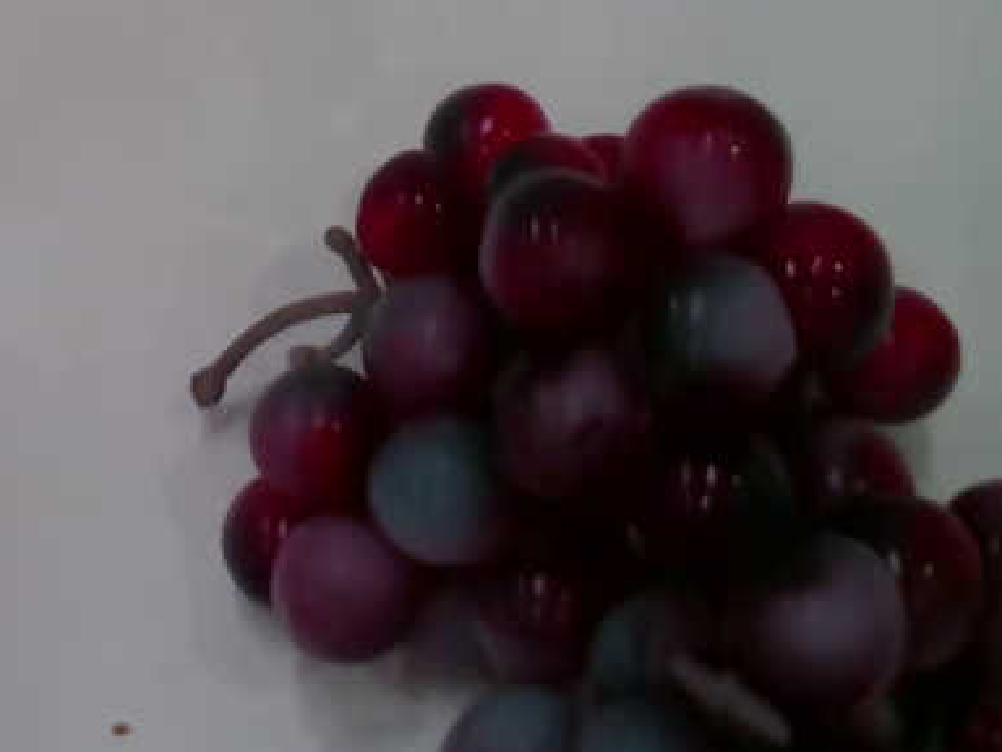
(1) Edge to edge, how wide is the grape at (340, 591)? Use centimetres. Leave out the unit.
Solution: 1.7
